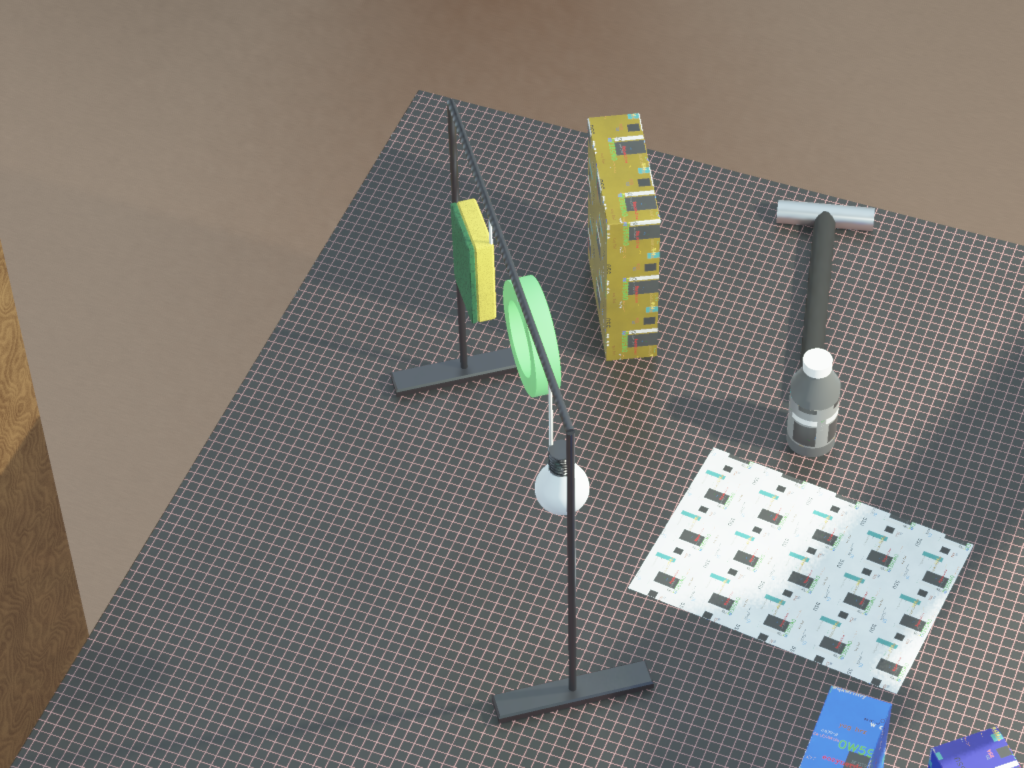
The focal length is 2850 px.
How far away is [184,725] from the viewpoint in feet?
9.322

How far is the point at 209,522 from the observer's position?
301.1cm

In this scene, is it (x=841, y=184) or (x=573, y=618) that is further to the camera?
(x=841, y=184)

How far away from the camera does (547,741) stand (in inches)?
111.01

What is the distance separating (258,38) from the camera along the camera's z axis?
461.6 cm

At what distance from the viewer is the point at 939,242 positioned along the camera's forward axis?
3257 millimetres

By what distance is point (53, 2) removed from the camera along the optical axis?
4.685 m

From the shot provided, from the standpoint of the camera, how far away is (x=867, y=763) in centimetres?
257.3

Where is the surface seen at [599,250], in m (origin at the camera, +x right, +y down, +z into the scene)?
(0.095, -0.145, 3.104)

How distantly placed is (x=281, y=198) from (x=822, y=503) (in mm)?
1579

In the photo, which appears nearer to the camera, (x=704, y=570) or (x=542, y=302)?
(x=542, y=302)

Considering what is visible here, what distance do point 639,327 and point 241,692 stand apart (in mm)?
606

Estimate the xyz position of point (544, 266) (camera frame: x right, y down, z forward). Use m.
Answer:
(0.037, -0.134, 3.246)

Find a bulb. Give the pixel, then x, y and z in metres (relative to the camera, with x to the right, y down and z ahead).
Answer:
[556,482], at (0.042, 0.092, 2.676)

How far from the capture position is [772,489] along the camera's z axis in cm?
302.4

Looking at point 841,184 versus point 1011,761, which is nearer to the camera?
point 1011,761

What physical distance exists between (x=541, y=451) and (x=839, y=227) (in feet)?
1.541

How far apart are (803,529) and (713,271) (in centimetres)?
38.1

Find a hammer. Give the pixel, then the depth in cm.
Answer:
[821,257], 321.1 cm
